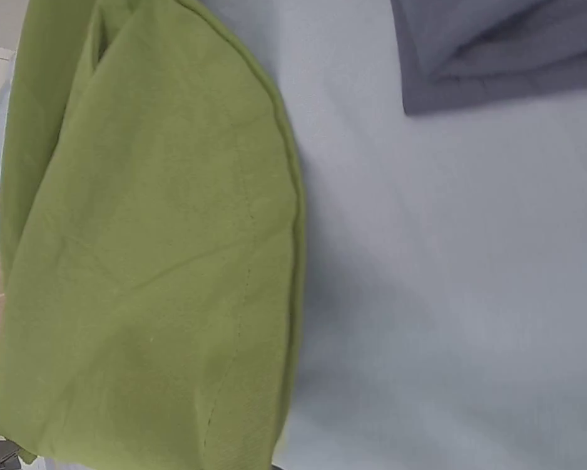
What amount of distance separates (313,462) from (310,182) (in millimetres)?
103

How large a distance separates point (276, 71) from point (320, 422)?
0.464 feet

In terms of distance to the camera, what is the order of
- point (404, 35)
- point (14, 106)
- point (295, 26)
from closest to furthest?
point (404, 35) → point (295, 26) → point (14, 106)

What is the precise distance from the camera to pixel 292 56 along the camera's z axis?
0.134 meters

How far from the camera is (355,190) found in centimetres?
11.0

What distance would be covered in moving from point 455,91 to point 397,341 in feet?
0.244

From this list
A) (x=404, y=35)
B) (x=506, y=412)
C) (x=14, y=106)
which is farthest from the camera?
(x=14, y=106)

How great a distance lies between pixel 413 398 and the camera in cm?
8.8

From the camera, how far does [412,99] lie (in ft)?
0.322

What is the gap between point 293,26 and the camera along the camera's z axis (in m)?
0.136

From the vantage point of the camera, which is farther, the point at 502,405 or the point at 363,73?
the point at 363,73

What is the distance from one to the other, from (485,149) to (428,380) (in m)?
0.067

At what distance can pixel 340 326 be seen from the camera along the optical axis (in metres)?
0.106

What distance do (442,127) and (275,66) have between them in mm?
78

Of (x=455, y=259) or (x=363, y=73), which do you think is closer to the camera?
(x=455, y=259)

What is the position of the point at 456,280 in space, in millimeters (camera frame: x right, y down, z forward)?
(46, 11, 87)

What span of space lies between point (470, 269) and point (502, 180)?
0.026m

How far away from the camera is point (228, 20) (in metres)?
0.164

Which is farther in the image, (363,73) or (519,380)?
(363,73)

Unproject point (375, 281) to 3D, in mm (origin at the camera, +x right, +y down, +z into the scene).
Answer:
(26, 14, 101)

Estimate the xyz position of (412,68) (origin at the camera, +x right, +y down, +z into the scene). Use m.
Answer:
(0.038, -0.052, 0.097)

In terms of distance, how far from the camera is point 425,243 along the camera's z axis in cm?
9.4

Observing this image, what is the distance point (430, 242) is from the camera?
9.3 cm
